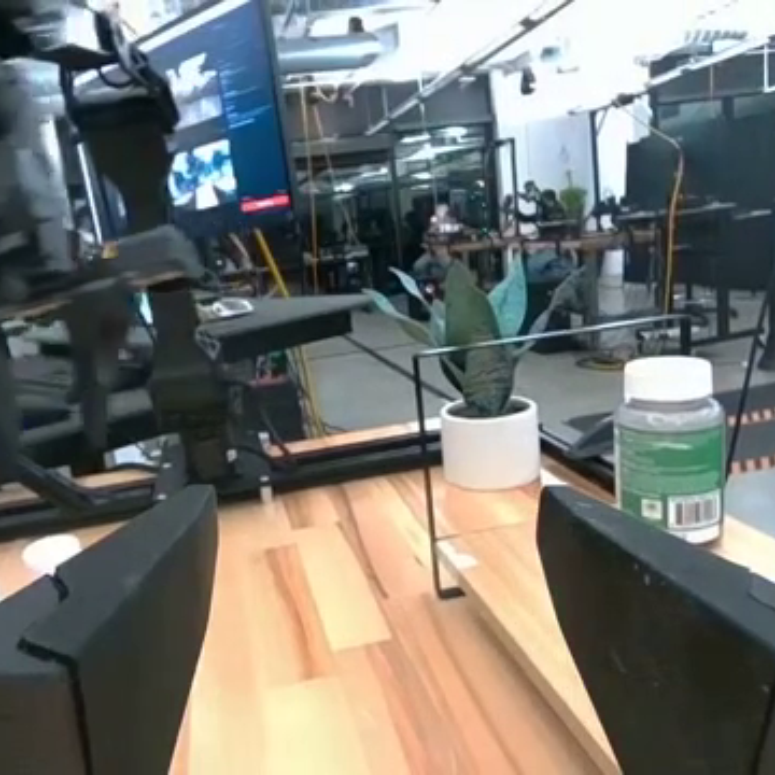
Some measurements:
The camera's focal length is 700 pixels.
am i left of the cap at 666,377
A: Yes
B: No
A

Estimate how much forward motion is left before the fingertips draw even with the green label.
A: 40.0cm
B: 27.9cm
B

Which way must you shift to be aligned with the green label: left or right?
A: right
B: left
A

In gripper-forward terms, how far away is the cap at 666,377 from the tips?
A: 61.5cm
B: 30.2cm
C: 7.3cm
D: 14.8cm
B

